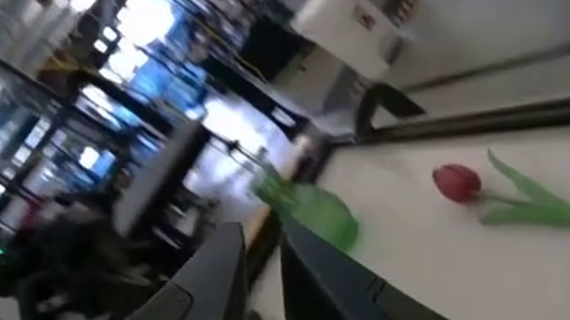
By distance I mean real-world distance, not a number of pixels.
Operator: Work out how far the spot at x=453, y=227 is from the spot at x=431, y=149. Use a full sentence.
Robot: A straight line from the spot at x=453, y=227 to the spot at x=431, y=149 would be 12.9 centimeters long.
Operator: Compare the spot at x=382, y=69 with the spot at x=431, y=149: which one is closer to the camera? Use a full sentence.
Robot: The nearer to the camera, of the spot at x=382, y=69 and the spot at x=431, y=149, is the spot at x=431, y=149.
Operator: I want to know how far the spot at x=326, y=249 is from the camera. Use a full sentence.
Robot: From where the picture was taken, the spot at x=326, y=249 is about 9.1 centimeters away.
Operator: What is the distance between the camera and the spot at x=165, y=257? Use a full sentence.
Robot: Measured from the camera, the spot at x=165, y=257 is 117.2 centimeters away.
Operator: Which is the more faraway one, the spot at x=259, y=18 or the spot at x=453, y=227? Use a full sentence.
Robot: Seen from the camera, of the spot at x=259, y=18 and the spot at x=453, y=227 the further one is the spot at x=259, y=18.
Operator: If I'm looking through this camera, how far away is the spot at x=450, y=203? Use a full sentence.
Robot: From the look of it, the spot at x=450, y=203 is 48.5 centimeters from the camera.
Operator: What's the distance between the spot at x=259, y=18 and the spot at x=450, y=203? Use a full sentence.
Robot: Taking depth into account, the spot at x=259, y=18 and the spot at x=450, y=203 are 478.5 centimeters apart.
